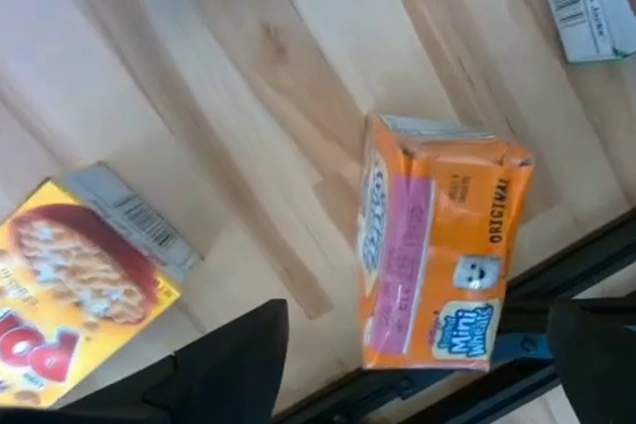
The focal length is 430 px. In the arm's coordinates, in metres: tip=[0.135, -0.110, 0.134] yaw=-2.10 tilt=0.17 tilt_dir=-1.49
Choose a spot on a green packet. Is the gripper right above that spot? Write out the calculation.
Green packet: at (618, 24)
Going straight down, the gripper lands at: (409, 299)
Error right in the image ~ 0.106 m
Error up in the image ~ 0.092 m
Image right, in the arm's axes = (cos(yaw), sin(yaw)) = (cos(-2.10), sin(-2.10)) = (-0.505, -0.863)
Image up, in the arm's axes = (-sin(yaw), cos(yaw)) = (0.863, -0.505)
Move = error right * image right + error up * image up = 0.106 * (-0.505, -0.863) + 0.092 * (0.863, -0.505) = (0.026, -0.138) m
New position = tip + move = (0.135, -0.110) + (0.026, -0.138) = (0.161, -0.248) m
Distance to move = sqrt(0.026**2 + (-0.138)**2) = 0.140 m
Lined up (within 0.02 m)? 0.140 >= 0.02, so no
